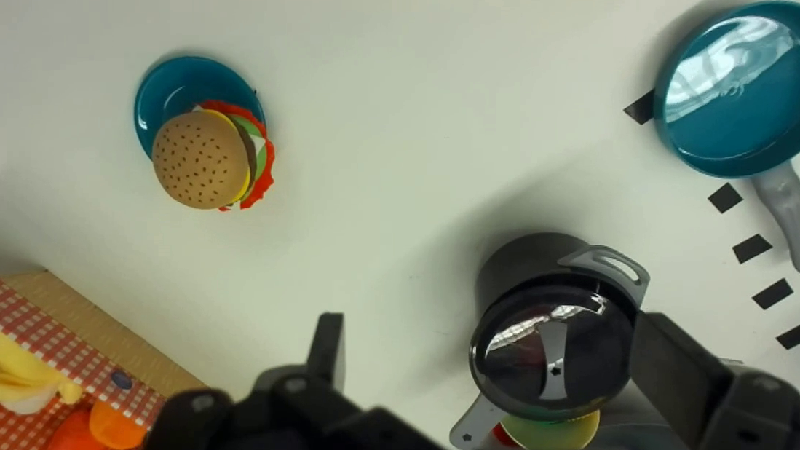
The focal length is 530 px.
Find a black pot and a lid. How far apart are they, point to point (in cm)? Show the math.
Black pot: pixel (563, 286), depth: about 35.1 cm
Lid: pixel (552, 337), depth: about 36.3 cm
Offset across the image: about 3.5 cm
Depth offset = 36.3 - 35.1 = 1.2 cm
Total distance = sqrt(offset across the image^2 + depth offset^2) = sqrt(3.5^2 + 1.2^2) = 3.7 cm
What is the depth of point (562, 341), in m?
0.363
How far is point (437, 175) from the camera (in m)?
0.416
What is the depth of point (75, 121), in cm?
41.2
